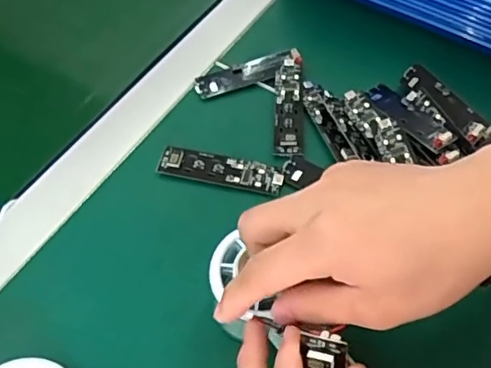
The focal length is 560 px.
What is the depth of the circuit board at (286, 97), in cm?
44.9
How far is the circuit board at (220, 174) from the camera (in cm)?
41.4
